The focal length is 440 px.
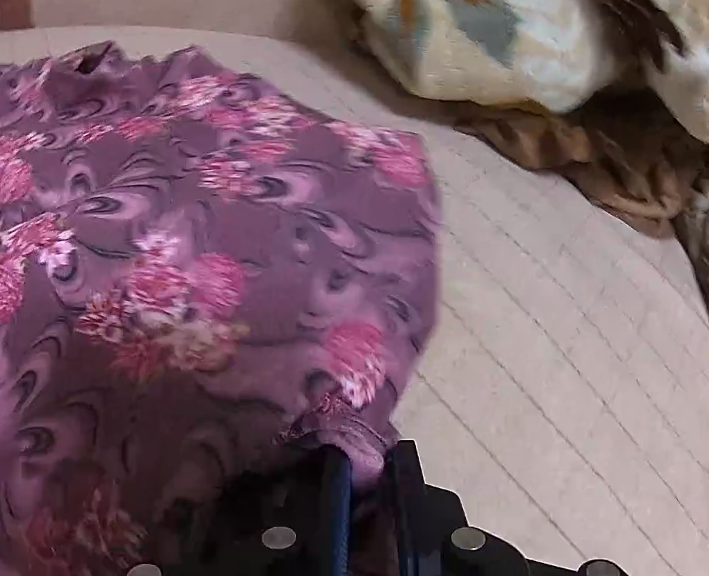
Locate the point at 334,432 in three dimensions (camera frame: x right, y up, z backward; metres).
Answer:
(-0.006, -0.038, -0.112)

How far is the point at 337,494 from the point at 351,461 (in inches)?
0.69

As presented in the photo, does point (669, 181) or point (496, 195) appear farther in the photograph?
point (669, 181)

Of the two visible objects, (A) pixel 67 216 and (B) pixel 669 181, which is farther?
(B) pixel 669 181

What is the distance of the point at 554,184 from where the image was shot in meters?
0.284

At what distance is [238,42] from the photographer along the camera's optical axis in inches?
12.86

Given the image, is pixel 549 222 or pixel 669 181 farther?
pixel 669 181

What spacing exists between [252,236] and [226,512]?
94mm

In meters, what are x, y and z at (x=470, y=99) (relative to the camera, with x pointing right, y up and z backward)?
(0.082, 0.137, -0.289)

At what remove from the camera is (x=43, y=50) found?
10.32 inches

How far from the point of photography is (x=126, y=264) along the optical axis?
0.441 feet

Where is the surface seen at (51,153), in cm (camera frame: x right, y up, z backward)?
(-14.5, 6.9, -16.8)

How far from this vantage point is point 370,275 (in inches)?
6.21

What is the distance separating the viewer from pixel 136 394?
0.369ft

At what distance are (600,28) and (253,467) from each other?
34.2 centimetres

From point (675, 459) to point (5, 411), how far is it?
264mm

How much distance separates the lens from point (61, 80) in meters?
0.198

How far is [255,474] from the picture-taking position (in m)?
0.106

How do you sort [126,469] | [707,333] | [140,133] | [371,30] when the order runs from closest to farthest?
1. [126,469]
2. [140,133]
3. [707,333]
4. [371,30]

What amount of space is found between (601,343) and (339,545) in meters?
0.171

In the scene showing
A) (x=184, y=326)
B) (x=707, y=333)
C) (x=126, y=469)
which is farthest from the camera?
(x=707, y=333)

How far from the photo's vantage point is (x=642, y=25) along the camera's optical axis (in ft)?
0.698
